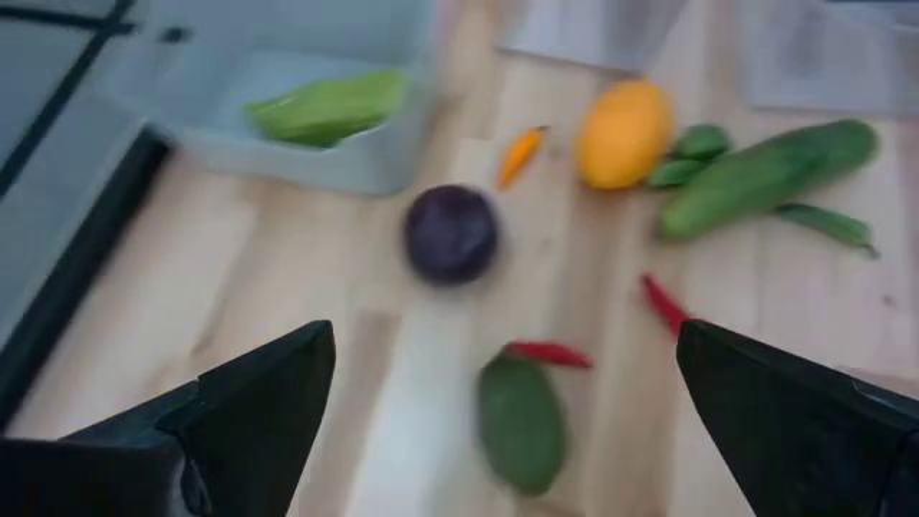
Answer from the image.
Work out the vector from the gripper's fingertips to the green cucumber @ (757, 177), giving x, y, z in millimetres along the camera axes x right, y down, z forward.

(175, -73, 182)

